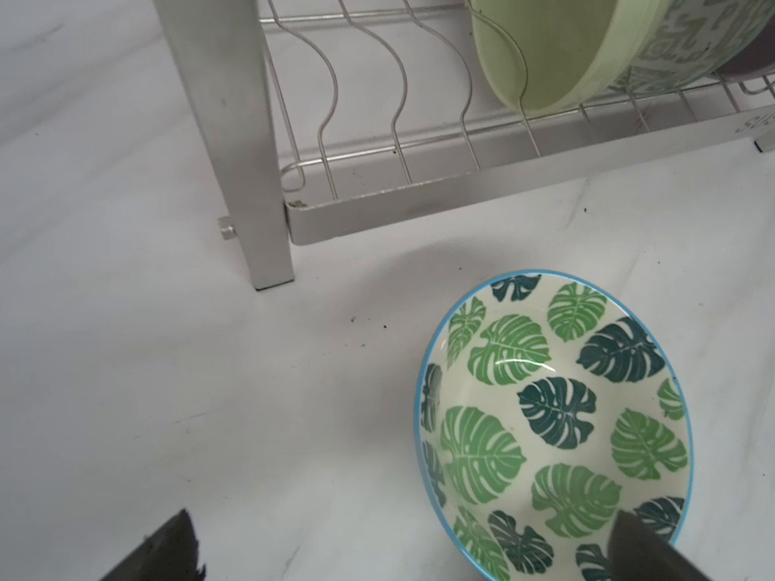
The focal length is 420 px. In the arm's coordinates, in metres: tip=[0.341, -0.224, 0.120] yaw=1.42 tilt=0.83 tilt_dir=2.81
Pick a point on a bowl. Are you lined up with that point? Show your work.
Bowl: pixel (554, 441)
Going straight down, the gripper lands at: (355, 501)
Error right in the image ≈ 0.099 m
Error up in the image ≈ 0.024 m
Image right, in the arm's axes = (cos(yaw), sin(yaw)) = (cos(1.42), sin(1.42)) = (0.150, 0.989)
Image up, in the arm's axes = (-sin(yaw), cos(yaw)) = (-0.989, 0.150)
Move = error right × image right + error up × image up = 0.099 × (0.150, 0.989) + 0.024 × (-0.989, 0.150) = (-0.009, 0.102) m
Target = tip + move = (0.341, -0.224) + (-0.009, 0.102) = (0.332, -0.122) m
Length of the move = √((-0.009)² + 0.102²) = 0.102 m
Lined up (within 0.02 m)? 0.102 ≥ 0.02, so no
